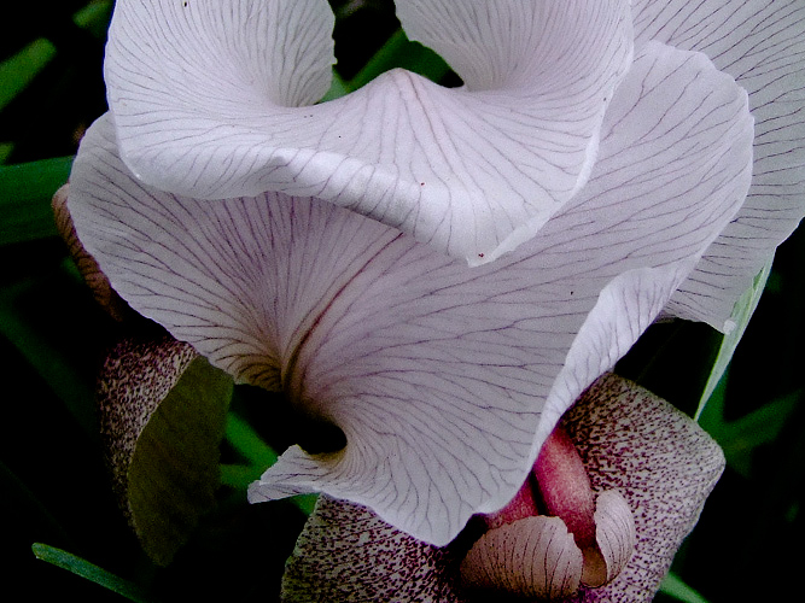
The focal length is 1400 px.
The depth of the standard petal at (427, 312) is 6.9 inches.
